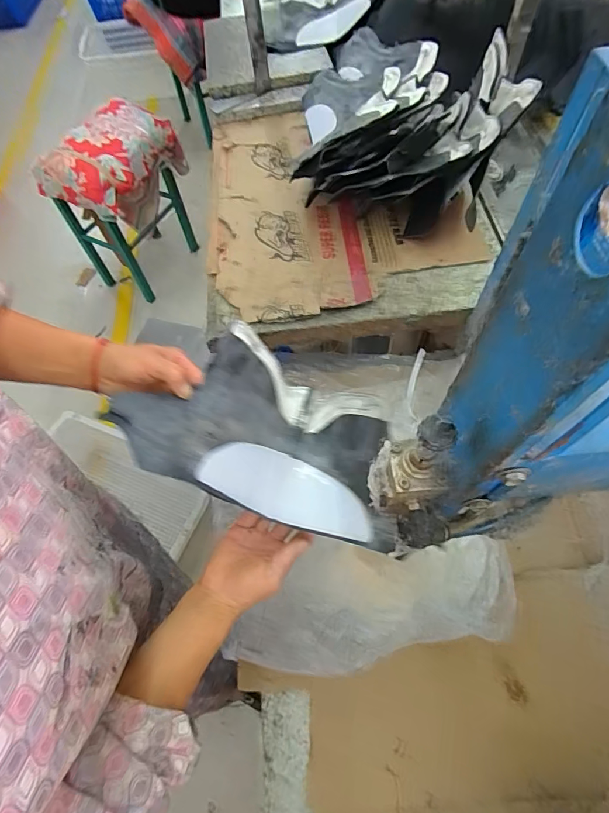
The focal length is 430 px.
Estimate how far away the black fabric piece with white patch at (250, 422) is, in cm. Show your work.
Edge pixels: (106, 413), (393, 529)
True size ≈ 33.3 cm
Size in pixels = √((393 - 106)² + (529 - 413)²) = 310 px
Distance from the camera = focal length × true size / size in pixels = 430 × 33.3 / 310 = 46.2 cm
